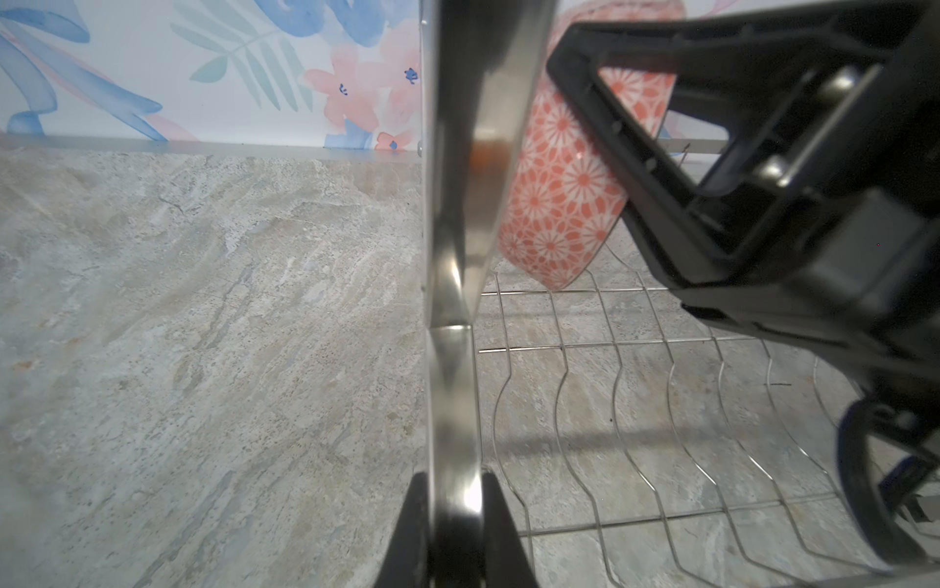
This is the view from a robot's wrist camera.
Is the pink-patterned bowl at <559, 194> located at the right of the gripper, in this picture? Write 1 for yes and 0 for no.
1

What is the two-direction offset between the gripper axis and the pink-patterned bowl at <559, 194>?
The gripper should go 0.035 m right and 0.067 m up.

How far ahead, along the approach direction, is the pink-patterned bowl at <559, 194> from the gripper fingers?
Something like 0.056 m.

